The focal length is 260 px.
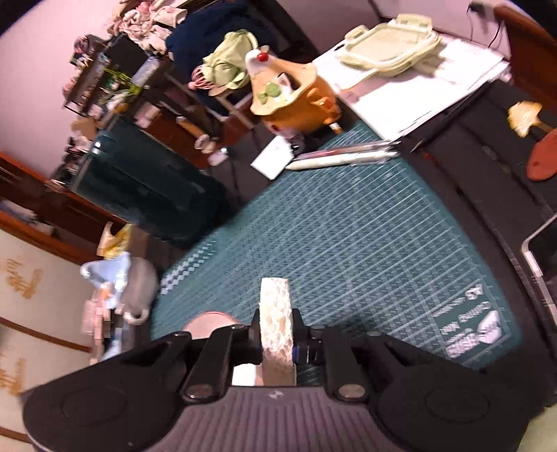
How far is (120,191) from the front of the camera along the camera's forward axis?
31.8 cm

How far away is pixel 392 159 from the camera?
0.241 m

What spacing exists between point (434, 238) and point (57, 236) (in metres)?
3.403

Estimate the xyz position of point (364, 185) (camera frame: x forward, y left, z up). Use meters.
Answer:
(0.253, -0.092, 0.073)

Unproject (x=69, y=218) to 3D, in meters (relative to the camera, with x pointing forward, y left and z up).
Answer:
(2.205, 2.320, 0.415)

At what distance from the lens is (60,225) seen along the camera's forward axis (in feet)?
7.427

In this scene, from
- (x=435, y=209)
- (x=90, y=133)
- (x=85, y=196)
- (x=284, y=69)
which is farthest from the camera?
(x=90, y=133)

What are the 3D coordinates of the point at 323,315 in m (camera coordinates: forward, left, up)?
(0.231, -0.043, -0.055)

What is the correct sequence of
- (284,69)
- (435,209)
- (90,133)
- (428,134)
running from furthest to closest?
1. (90,133)
2. (284,69)
3. (428,134)
4. (435,209)

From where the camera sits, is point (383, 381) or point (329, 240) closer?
point (383, 381)

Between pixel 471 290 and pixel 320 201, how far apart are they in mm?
185

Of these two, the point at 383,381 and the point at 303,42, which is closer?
the point at 383,381

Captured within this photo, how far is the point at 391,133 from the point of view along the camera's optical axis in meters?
0.253

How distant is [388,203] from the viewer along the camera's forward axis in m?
0.229

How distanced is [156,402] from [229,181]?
422 mm

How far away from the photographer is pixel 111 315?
447 mm

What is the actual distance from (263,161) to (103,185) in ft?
0.810

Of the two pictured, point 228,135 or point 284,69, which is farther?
point 228,135

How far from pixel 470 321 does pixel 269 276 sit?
0.209 metres

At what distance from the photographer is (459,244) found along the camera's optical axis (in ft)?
0.567

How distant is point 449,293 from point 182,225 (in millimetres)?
375

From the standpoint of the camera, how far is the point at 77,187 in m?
0.287

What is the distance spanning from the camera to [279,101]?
0.928 feet
